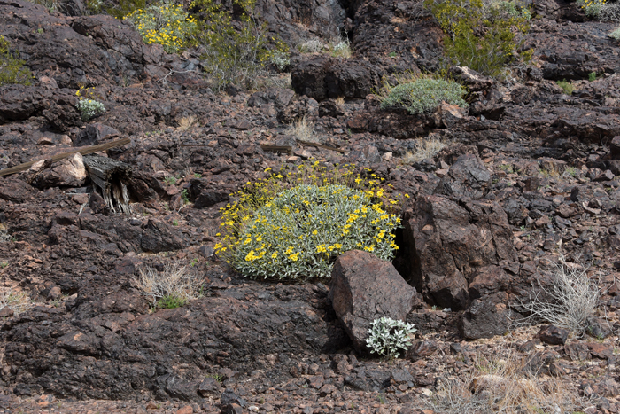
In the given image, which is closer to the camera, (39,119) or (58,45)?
(39,119)

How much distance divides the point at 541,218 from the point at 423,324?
83.1 inches

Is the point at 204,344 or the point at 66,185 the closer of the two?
the point at 204,344

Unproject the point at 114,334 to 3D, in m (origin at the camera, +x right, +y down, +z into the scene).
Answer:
(-1.51, 0.98, 3.41)

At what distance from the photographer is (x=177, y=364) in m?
3.29

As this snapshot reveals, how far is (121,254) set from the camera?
5.06 metres

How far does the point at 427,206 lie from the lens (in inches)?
165

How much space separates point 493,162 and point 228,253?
14.1ft

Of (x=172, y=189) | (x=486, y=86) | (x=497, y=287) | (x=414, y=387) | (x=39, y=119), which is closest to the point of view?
(x=414, y=387)

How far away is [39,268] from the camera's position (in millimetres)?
4711

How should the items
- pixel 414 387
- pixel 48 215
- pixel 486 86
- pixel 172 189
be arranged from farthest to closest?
pixel 486 86, pixel 172 189, pixel 48 215, pixel 414 387

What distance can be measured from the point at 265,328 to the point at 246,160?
12.3 ft

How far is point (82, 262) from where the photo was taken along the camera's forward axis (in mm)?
4812

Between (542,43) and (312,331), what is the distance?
11749 millimetres

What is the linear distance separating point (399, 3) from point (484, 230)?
448 inches

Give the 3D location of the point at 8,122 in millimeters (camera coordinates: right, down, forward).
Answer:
(-5435, -1516, 7969)

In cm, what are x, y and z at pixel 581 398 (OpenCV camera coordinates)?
(153, 108, 250)

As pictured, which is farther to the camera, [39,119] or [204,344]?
[39,119]

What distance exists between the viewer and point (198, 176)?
6629 mm

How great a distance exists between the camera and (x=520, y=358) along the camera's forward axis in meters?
2.96

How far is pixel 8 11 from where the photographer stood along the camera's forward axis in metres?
10.2

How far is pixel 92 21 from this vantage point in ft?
34.1

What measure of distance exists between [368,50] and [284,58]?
2485mm
